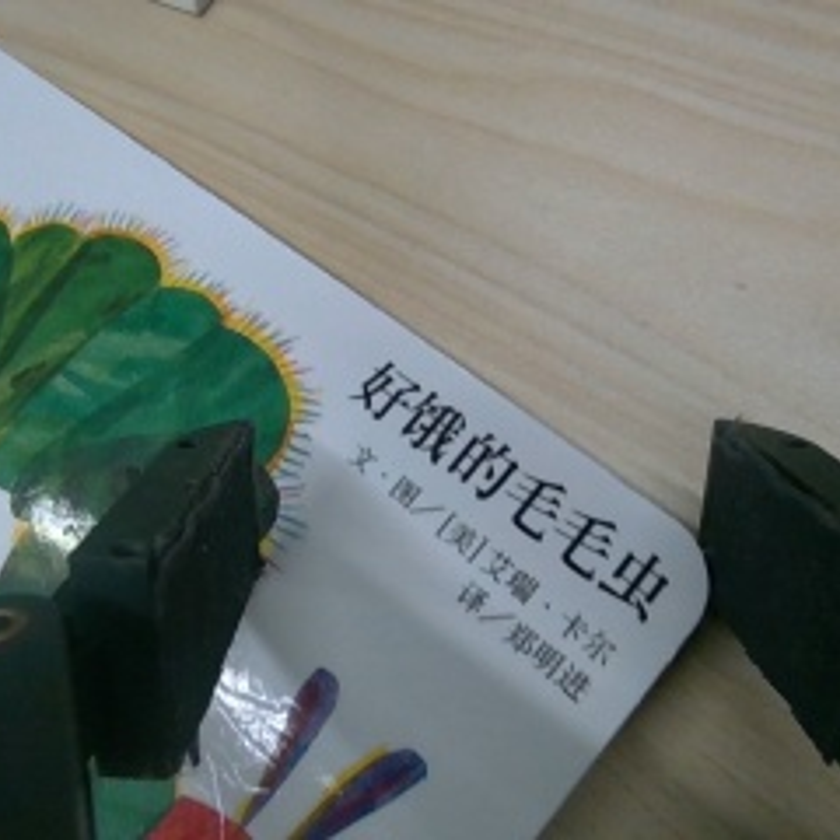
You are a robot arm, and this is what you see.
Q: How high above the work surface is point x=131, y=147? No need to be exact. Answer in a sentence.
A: Its height is 0cm.
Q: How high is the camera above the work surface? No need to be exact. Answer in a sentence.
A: The camera is at 11cm.
